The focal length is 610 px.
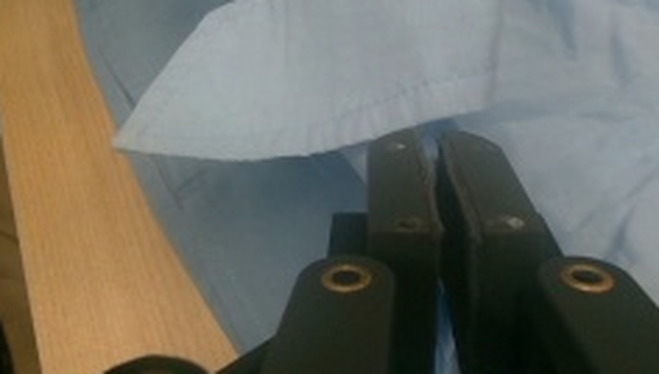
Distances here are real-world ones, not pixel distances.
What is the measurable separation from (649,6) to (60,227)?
179 mm

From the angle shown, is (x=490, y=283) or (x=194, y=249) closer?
(x=490, y=283)

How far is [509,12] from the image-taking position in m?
0.167

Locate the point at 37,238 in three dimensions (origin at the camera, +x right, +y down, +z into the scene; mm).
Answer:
(-86, 15, 188)

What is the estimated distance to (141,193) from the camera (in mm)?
184

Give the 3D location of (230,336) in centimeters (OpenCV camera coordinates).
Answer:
(-2.3, 3.5, 15.0)

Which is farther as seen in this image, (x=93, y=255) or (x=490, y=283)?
(x=93, y=255)

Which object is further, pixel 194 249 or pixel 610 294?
pixel 194 249

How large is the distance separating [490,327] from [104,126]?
6.30 inches

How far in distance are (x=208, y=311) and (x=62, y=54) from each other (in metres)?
0.120

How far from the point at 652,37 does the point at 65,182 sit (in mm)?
175

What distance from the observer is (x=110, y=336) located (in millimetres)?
166

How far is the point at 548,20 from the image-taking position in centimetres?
16.2

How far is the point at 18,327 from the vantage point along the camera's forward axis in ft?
1.031

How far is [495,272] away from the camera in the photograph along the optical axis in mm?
73

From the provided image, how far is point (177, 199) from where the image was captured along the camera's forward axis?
7.01 inches

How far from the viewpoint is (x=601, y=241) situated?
10.9 centimetres

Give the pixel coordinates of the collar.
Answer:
[347, 60]
